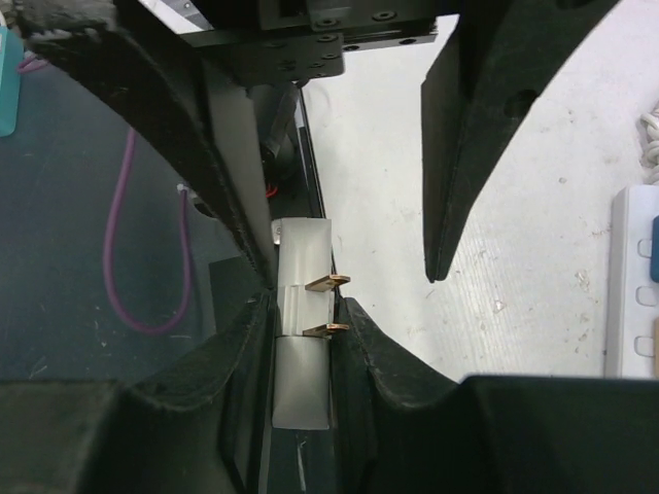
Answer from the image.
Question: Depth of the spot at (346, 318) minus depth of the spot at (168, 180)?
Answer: About -41.4 centimetres.

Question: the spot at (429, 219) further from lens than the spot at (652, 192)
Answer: No.

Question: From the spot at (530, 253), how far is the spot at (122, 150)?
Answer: About 48.9 centimetres.

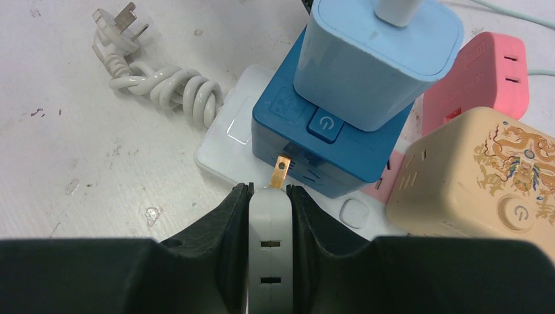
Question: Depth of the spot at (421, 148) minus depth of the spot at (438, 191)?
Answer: About 3.9 centimetres.

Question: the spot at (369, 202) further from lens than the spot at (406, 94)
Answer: Yes.

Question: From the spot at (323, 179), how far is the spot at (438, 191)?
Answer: About 4.9 centimetres.

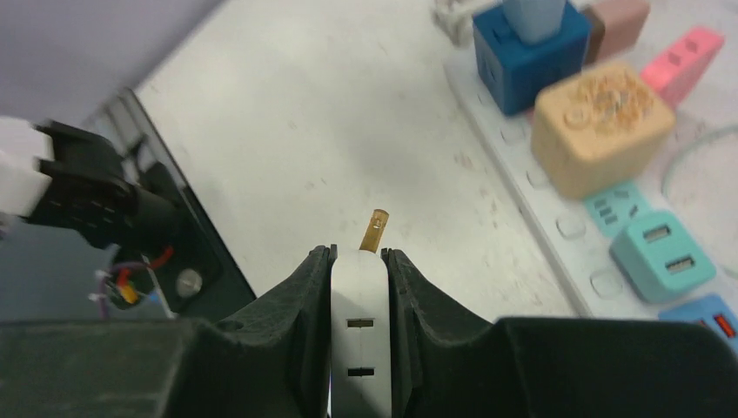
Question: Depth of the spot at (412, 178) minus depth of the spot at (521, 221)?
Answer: About 4.9 centimetres.

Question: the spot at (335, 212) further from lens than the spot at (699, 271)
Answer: Yes.

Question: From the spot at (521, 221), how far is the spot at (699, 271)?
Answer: About 12.3 centimetres.

